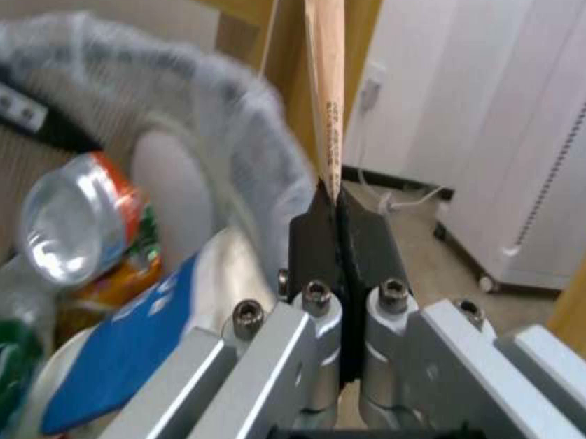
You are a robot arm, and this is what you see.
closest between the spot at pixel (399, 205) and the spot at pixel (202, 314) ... The spot at pixel (202, 314)
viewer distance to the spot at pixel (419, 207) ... 1.558 meters
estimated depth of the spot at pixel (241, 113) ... 0.190 meters
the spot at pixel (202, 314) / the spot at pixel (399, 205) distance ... 1.411 meters
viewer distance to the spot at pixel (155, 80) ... 0.204 meters
